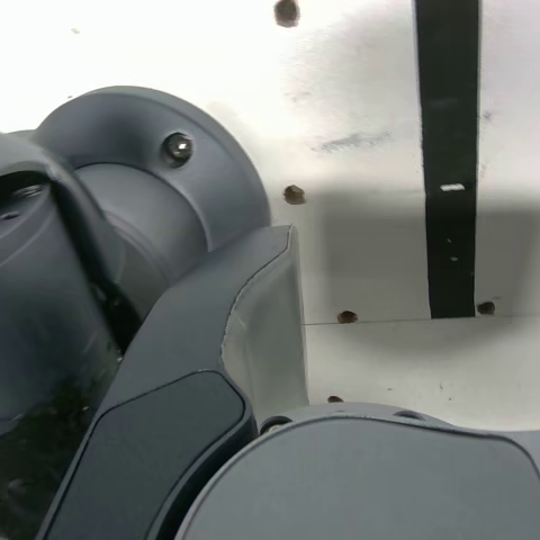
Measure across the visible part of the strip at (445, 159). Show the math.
Actual size ~ 2.0 cm
Edges: (423, 159), (477, 159)
Apparent size = 477 - 423 = 54 px
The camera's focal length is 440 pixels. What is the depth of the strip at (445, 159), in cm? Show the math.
Depth = focal length * actual size / apparent size = 440 * 2.0 / 54 = 16.3 cm
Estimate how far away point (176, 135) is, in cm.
16.2
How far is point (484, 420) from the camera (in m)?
0.250
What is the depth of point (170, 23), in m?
0.150
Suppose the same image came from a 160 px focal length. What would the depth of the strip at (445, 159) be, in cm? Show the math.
Depth = focal length * actual size / apparent size = 160 * 2.0 / 54 = 5.9 cm
